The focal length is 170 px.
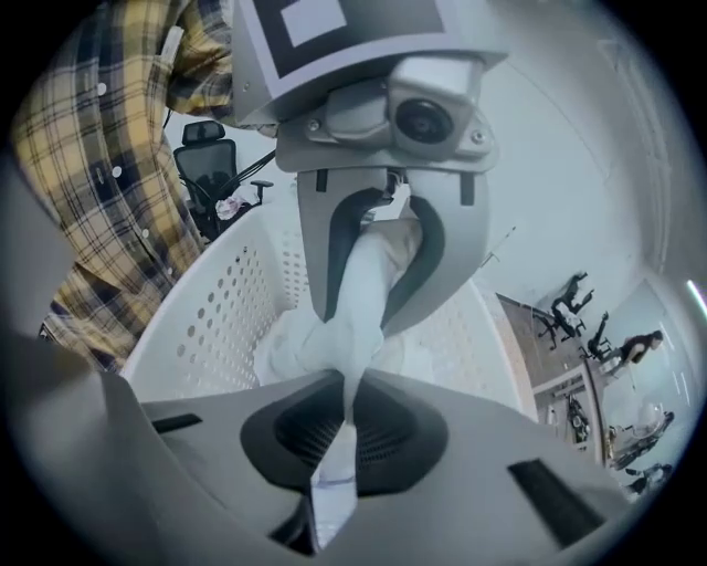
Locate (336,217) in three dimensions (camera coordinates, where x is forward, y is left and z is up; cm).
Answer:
(9.0, 1.0, 3.6)

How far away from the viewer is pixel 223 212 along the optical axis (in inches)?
37.86

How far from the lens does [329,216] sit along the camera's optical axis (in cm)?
8.8

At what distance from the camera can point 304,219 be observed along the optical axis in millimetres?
94

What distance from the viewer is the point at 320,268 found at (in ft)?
0.333

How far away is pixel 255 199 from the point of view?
1.122 metres

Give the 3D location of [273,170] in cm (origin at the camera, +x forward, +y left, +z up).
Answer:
(118.6, 68.7, 94.1)

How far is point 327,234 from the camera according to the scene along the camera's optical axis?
9.4 centimetres

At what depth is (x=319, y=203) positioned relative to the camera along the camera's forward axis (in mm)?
87

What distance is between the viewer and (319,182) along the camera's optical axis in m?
0.083

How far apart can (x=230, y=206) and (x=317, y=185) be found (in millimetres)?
1378

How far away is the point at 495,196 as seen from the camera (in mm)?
1086

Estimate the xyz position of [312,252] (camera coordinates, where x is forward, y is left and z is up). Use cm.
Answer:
(10.0, 2.6, 1.8)
